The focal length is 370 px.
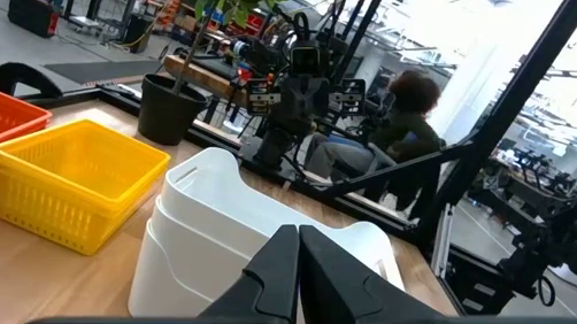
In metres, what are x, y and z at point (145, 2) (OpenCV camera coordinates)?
(-1.852, -2.055, 4.779)

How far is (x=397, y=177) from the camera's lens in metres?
0.784

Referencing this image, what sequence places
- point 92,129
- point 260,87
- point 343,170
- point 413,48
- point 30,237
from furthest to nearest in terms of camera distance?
point 413,48, point 343,170, point 260,87, point 92,129, point 30,237

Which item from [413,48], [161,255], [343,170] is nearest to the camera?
[161,255]

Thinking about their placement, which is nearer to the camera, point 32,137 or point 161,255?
point 161,255

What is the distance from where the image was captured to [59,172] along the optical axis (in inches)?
15.85

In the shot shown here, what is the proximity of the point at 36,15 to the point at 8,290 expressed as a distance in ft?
15.999

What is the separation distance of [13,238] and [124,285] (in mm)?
107

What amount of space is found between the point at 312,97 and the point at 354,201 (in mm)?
286

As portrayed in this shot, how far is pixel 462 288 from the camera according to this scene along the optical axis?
2.808 ft

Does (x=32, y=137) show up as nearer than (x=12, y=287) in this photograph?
No

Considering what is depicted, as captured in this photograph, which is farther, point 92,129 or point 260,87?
point 260,87

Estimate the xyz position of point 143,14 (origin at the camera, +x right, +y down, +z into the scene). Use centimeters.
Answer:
(-189.7, -192.1, 481.0)

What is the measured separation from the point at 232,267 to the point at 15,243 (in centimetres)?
21.0

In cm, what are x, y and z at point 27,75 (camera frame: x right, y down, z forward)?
(-41.6, -13.8, 57.2)

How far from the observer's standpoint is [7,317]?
9.78 inches

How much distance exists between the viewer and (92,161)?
0.436 m

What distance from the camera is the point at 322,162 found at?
0.783m

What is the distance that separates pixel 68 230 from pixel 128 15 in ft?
17.198

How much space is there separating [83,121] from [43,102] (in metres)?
0.208

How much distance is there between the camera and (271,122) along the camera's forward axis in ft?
2.456

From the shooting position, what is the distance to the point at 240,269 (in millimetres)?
256

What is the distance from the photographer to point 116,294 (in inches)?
12.29
